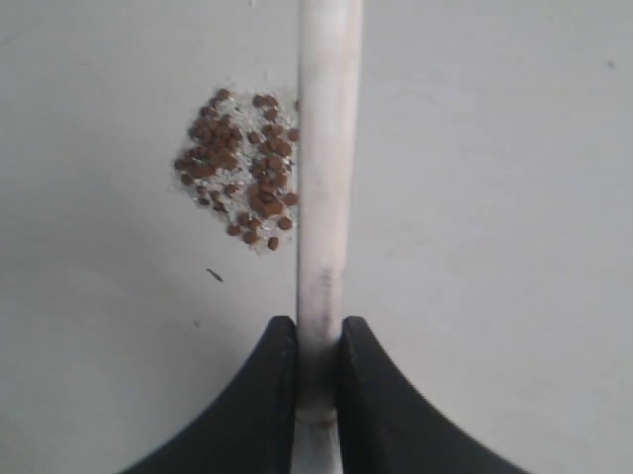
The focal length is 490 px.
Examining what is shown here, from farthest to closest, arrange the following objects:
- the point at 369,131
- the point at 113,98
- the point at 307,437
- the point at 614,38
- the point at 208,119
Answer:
the point at 113,98
the point at 208,119
the point at 369,131
the point at 614,38
the point at 307,437

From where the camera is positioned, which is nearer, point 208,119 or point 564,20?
point 564,20

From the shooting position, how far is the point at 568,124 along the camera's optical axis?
221 millimetres

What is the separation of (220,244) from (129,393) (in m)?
0.118

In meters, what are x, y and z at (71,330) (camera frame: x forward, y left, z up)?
(0.349, 0.173, -0.079)

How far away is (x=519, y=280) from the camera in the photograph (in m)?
0.222

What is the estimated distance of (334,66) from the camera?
0.247 feet

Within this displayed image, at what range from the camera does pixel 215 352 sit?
11.54 inches

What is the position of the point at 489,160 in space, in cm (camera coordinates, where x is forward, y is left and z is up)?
(23.3, -8.3, 2.8)

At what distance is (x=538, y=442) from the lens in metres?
0.213

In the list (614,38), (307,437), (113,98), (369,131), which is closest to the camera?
(307,437)

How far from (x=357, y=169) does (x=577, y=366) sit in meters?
0.137

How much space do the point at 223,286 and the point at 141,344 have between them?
0.242 feet

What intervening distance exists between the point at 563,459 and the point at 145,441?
0.238 metres

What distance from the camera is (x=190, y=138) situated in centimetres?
31.7

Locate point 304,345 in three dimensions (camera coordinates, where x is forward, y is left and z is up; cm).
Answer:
(10.1, 0.2, -2.6)

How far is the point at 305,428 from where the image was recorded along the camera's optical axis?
0.108 meters

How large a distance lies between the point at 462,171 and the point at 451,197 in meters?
0.014

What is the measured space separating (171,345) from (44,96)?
0.229 m

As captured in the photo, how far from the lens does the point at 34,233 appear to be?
37.7 centimetres

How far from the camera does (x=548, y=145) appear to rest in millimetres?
224

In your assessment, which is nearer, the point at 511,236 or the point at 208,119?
the point at 511,236

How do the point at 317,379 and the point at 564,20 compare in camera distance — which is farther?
the point at 564,20
